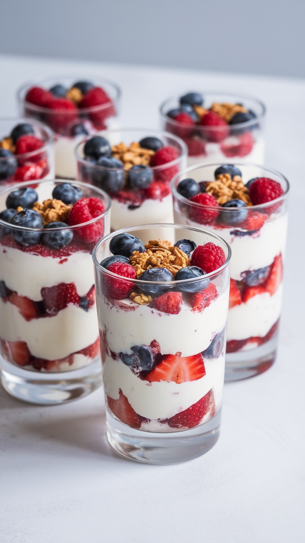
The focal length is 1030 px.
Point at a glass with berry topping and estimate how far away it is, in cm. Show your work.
Pixel: (163, 339)
Endpoints: (161, 225), (163, 463)
Size in the image = √((163 − 161)² + (463 − 225)²) = 238 px
Physical size ≈ 12.2 cm
Depth = focal length × physical size / size in the image = 1030 × 12.2 / 238 = 52.8 cm
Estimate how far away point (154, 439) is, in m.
0.544
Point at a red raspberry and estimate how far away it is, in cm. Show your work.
Pixel: (86, 215)
Endpoints: (85, 198), (90, 242)
Size in the image = √((90 − 85)² + (242 − 198)²) = 44 px
Physical size ≈ 2.4 cm
Depth = focal length × physical size / size in the image = 1030 × 2.4 / 44 = 56.2 cm
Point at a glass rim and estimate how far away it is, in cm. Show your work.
Pixel: (162, 282)
Endpoints: (92, 255), (231, 255)
Size in the image = 231 − 92 = 139 px
Physical size ≈ 7.0 cm
Depth = focal length × physical size / size in the image = 1030 × 7.0 / 139 = 51.9 cm
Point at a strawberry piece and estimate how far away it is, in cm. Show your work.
Pixel: (177, 369)
Endpoints: (146, 375), (204, 365)
Size in the image = √((204 − 146)² + (375 − 365)²) = 59 px
Physical size ≈ 3.0 cm
Depth = focal length × physical size / size in the image = 1030 × 3.0 / 59 = 52.4 cm
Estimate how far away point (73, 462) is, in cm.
55.7
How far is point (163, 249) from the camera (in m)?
0.537
